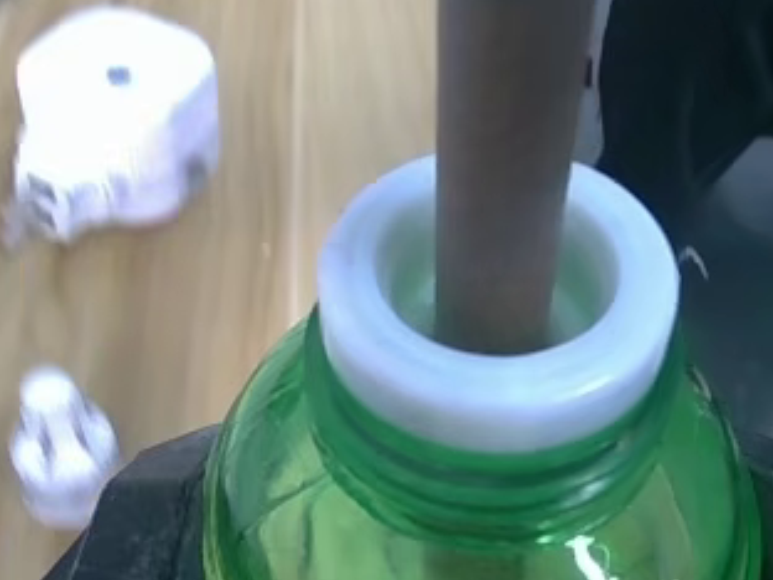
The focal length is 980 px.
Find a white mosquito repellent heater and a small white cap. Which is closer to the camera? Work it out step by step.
White mosquito repellent heater: at (112, 115), depth ~ 29.8 cm
Small white cap: at (63, 447), depth ~ 24.8 cm
Compare the depths: 24.8 < 29.8
Answer: small white cap
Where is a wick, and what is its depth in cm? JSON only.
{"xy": [519, 60], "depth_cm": 5.3}
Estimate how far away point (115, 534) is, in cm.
7.1
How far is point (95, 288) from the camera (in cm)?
28.9
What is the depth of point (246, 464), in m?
0.072
